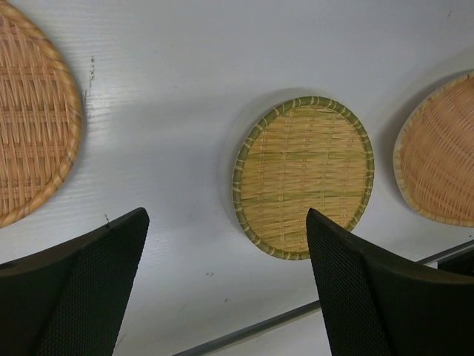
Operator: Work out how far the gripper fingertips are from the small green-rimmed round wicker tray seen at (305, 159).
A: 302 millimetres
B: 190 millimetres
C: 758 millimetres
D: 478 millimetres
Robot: B
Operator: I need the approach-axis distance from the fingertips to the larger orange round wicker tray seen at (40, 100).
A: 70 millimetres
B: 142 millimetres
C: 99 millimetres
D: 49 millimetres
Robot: C
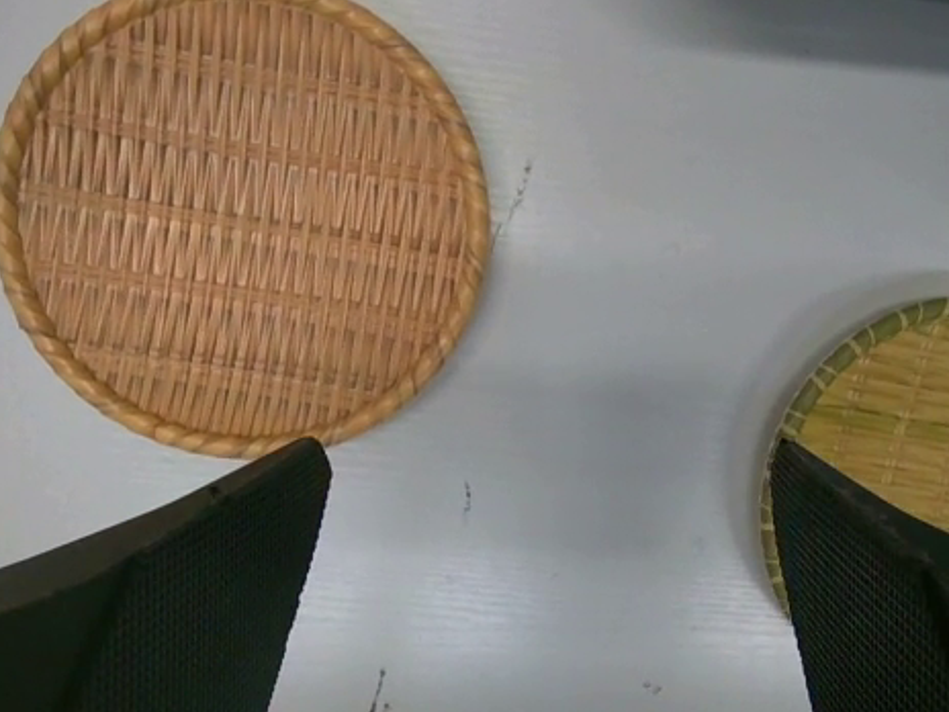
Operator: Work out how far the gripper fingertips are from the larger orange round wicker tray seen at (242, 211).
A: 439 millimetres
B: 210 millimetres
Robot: B
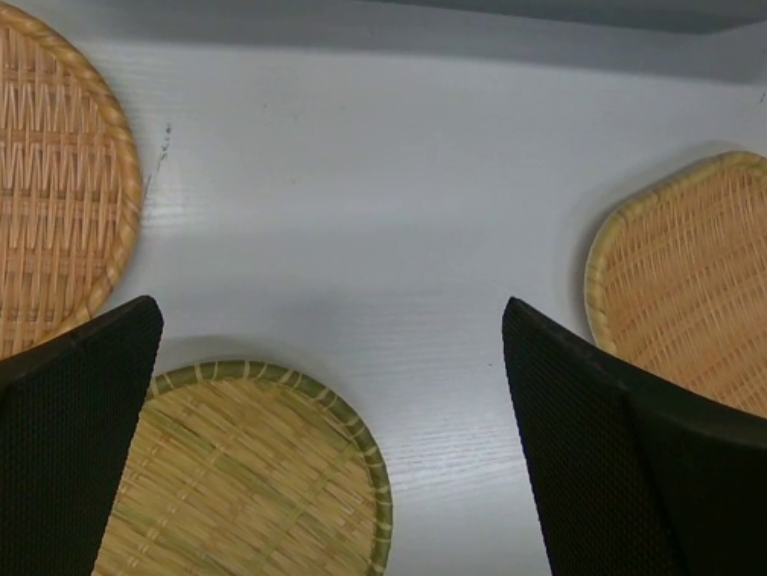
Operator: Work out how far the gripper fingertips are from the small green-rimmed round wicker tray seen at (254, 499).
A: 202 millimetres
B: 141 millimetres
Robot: A
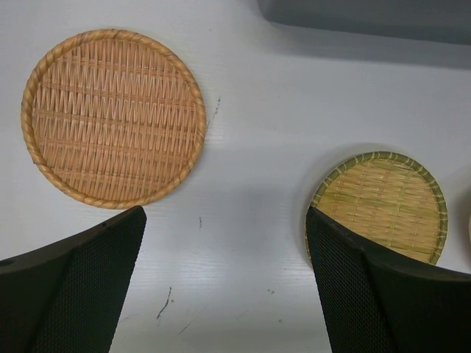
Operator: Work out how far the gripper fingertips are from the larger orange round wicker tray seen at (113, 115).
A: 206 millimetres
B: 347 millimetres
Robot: A
